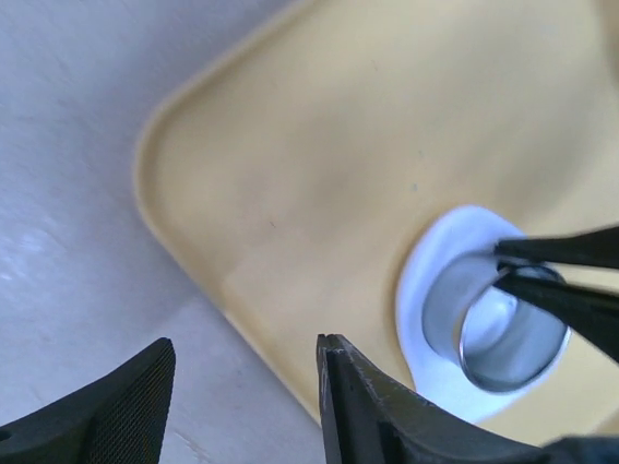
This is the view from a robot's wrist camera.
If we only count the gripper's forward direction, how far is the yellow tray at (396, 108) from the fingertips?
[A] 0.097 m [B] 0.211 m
A
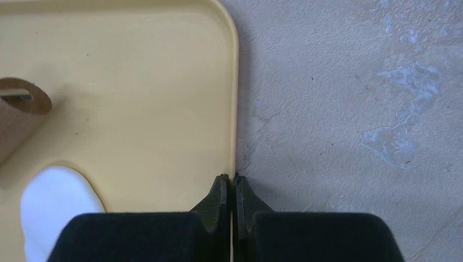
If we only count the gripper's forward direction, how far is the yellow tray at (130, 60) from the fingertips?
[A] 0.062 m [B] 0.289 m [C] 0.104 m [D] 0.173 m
A
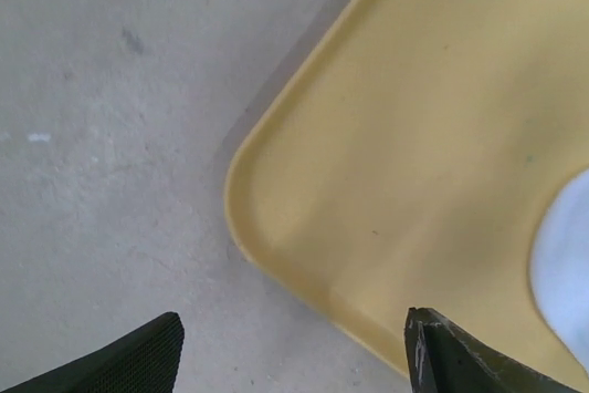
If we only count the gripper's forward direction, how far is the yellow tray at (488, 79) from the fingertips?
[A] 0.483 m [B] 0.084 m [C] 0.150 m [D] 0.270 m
B
